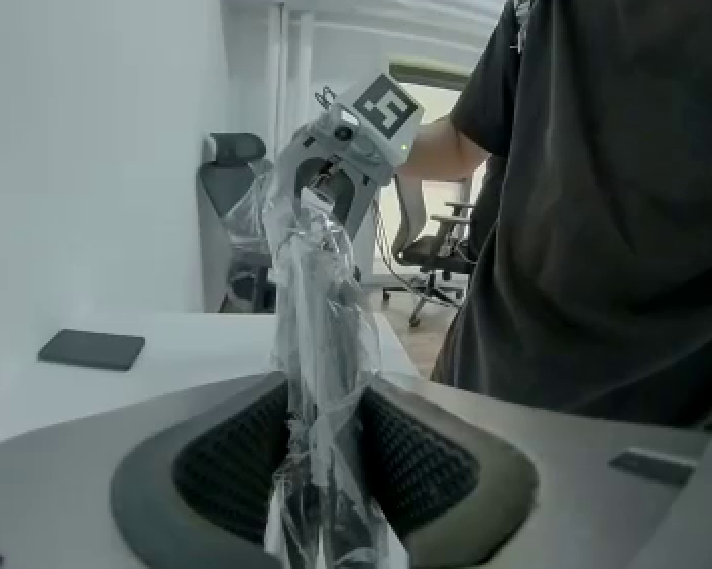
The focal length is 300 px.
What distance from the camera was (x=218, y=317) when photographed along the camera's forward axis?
1.830 feet

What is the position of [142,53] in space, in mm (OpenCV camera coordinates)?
(-549, -582, 525)

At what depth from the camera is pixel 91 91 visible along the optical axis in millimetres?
375

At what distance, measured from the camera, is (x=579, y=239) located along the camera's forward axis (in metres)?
0.171

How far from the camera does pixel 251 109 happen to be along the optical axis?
5.936ft

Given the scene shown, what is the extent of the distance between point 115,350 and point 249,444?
46.7cm

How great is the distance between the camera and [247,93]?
1.759 meters

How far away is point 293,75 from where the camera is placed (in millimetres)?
1695

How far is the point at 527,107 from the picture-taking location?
214mm

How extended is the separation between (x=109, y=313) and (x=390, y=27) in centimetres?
250.2

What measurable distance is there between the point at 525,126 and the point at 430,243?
6.591 ft

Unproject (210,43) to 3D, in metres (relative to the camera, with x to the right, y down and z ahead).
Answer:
(-0.726, -1.211, 1.129)

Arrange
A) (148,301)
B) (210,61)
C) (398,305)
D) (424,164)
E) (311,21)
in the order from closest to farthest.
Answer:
1. (424,164)
2. (148,301)
3. (210,61)
4. (311,21)
5. (398,305)

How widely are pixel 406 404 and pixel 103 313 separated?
2.089 feet

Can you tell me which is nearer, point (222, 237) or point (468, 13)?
point (222, 237)

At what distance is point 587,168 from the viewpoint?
6.50 inches

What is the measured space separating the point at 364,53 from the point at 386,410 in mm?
2486

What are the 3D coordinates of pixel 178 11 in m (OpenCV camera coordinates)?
(-0.593, -0.914, 0.665)

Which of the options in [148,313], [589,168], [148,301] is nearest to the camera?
[589,168]

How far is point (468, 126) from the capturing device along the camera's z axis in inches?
13.79

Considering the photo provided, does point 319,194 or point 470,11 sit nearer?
point 319,194

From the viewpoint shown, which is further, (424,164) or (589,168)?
(424,164)

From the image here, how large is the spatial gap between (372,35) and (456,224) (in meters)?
1.563
